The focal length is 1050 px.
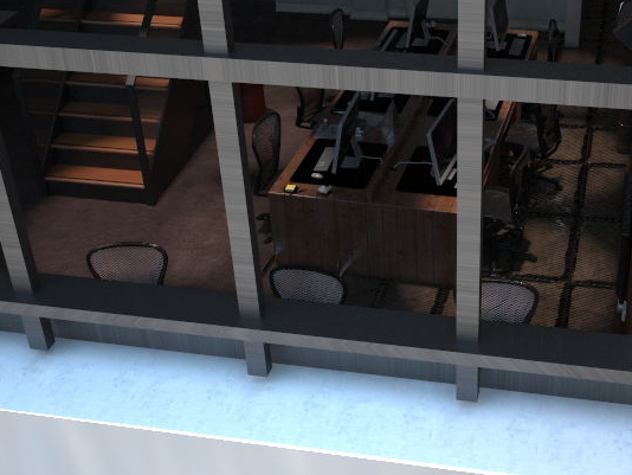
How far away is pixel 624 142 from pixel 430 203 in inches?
121

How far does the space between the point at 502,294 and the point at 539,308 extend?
5.03ft

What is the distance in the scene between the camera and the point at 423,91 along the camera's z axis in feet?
8.02

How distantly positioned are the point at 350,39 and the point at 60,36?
11.3m

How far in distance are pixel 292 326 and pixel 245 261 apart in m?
0.23

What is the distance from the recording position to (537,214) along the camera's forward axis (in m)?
9.82

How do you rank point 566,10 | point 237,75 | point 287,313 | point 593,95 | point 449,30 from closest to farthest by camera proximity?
point 593,95 < point 237,75 < point 287,313 < point 449,30 < point 566,10

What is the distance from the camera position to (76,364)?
3275 mm

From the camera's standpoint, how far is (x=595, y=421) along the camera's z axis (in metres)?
2.87

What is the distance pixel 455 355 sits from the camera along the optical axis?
2803 millimetres

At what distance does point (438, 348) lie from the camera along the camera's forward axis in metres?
2.81

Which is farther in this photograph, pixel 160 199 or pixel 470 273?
pixel 160 199

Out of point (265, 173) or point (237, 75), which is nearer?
point (237, 75)

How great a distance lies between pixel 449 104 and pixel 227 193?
6415 millimetres

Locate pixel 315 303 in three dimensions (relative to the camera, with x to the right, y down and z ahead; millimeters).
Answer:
(-1, 191, 3031)

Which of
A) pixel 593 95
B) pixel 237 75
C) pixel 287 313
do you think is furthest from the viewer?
pixel 287 313

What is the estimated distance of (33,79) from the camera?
10350 mm

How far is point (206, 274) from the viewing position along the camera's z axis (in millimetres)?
9352

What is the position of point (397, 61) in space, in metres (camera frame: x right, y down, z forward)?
(0.19, -0.42, 2.48)

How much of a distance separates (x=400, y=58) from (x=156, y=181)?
818 centimetres

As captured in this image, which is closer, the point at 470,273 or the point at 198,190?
the point at 470,273

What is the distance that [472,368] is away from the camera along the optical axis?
2.88 metres

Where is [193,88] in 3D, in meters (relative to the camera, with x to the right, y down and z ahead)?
(-1.27, -1.55, 11.14)
